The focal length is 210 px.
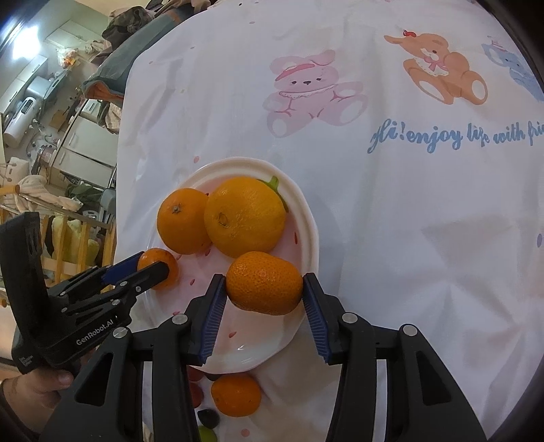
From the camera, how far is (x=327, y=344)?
2.58 inches

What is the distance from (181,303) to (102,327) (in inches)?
4.31

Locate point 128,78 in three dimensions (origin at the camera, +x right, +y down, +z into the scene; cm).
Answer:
(-29.7, -32.4, 29.9)

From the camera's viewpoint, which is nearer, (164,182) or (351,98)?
(351,98)

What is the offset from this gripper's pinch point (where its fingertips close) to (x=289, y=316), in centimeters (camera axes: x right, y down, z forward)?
(1.6, 2.3, 0.1)

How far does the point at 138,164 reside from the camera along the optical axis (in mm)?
287

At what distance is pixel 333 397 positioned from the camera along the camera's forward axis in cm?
10.9

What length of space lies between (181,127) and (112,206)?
66.66 inches

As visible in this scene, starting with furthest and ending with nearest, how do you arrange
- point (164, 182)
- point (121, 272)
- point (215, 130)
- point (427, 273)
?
point (164, 182) > point (215, 130) > point (121, 272) > point (427, 273)

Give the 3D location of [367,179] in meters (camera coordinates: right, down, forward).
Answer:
(0.074, -0.034, 0.136)

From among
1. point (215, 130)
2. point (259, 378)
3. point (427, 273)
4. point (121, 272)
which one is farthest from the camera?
point (215, 130)

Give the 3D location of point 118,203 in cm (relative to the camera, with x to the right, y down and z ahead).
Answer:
(-28.3, -4.4, 33.6)

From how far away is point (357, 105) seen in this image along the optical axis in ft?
0.508

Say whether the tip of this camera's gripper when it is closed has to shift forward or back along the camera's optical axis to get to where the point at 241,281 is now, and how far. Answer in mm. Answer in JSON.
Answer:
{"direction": "back", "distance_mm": 23}

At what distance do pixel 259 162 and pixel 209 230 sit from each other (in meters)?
0.074

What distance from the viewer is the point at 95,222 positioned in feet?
3.529

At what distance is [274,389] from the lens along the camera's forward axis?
0.437ft

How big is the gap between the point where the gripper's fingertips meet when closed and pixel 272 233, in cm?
3.5

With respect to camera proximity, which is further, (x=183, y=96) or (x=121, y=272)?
(x=183, y=96)

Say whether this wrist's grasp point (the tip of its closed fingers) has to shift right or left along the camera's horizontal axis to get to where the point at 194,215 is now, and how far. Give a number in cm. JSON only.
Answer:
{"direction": "left", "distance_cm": 6.1}

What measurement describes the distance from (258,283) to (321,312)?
3.7cm

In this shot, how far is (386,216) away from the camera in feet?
0.394

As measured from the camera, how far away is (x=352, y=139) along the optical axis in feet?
0.498

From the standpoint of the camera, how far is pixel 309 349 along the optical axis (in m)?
0.129

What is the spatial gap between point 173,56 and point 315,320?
54.0cm

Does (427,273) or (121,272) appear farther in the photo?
(121,272)

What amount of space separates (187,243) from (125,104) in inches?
14.56
